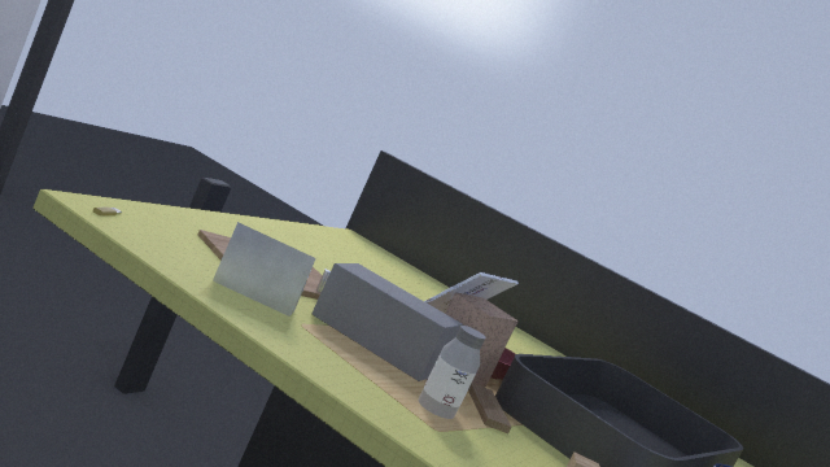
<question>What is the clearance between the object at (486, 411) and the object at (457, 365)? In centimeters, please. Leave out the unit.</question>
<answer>4</answer>
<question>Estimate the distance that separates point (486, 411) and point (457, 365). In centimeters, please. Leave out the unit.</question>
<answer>10</answer>
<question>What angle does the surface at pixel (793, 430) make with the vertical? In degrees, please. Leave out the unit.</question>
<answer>0</answer>
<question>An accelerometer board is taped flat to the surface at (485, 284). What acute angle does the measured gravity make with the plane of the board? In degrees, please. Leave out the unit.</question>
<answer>40</answer>
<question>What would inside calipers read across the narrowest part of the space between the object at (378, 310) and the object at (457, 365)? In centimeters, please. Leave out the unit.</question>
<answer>4</answer>
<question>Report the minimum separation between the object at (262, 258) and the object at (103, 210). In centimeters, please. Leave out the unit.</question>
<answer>17</answer>
